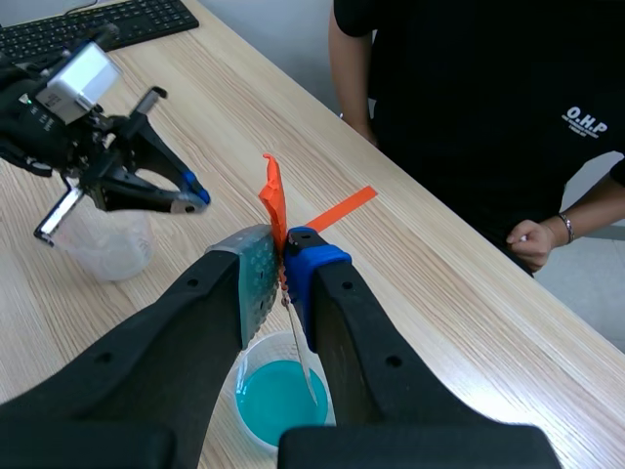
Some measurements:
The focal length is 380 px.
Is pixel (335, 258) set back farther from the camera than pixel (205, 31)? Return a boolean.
false
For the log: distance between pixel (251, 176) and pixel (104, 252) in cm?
22.6
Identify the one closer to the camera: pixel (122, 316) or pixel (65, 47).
pixel (122, 316)
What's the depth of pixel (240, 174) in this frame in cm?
53.7
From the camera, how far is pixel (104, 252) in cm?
36.7
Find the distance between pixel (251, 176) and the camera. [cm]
53.7
